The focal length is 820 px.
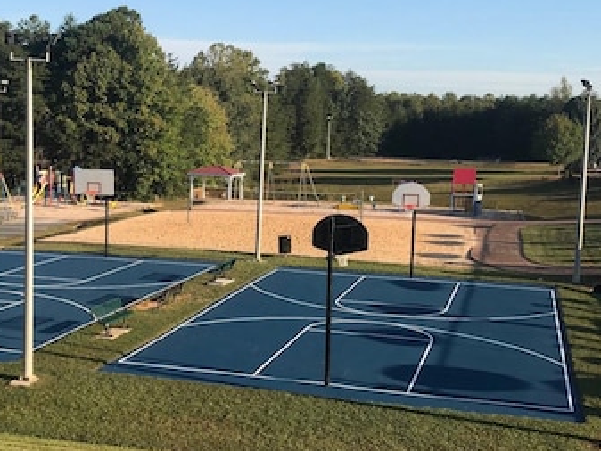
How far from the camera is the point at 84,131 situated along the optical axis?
210 feet

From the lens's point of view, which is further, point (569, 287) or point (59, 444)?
point (569, 287)

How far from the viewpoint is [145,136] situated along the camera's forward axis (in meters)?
65.3

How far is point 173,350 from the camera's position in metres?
18.2

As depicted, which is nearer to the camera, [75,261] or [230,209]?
[75,261]

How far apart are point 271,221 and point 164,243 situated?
9957mm

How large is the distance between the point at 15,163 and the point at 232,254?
36597mm

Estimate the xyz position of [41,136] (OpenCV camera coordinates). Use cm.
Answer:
(-2123, -733, 6514)

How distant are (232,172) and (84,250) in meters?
23.7

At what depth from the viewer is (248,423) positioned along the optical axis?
13511 millimetres

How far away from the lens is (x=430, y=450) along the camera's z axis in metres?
12.7

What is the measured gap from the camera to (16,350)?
17.4 meters

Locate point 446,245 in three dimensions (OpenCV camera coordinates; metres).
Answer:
(6.98, 0.93, 40.74)

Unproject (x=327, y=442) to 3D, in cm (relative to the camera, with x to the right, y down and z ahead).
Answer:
(39, 334, 1279)

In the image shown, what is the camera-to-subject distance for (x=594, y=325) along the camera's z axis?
22.6 meters

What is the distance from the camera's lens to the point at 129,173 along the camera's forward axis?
65651mm

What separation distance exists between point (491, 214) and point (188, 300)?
3613 centimetres

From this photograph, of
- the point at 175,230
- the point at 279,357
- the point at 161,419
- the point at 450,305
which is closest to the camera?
the point at 161,419

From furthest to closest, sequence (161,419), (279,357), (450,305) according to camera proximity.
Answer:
(450,305) > (279,357) > (161,419)

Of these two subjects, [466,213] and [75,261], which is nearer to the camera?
[75,261]

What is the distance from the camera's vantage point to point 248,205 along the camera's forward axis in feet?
193

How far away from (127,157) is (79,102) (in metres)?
5.86

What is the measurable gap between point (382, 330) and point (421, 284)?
8112 millimetres
